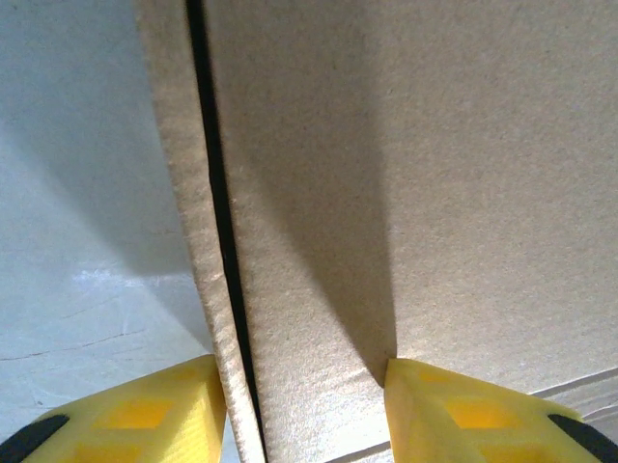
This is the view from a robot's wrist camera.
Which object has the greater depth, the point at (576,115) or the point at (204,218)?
point at (576,115)
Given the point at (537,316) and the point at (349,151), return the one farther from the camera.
point at (537,316)
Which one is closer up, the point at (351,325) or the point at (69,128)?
point at (69,128)
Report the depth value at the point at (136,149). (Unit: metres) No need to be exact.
0.09
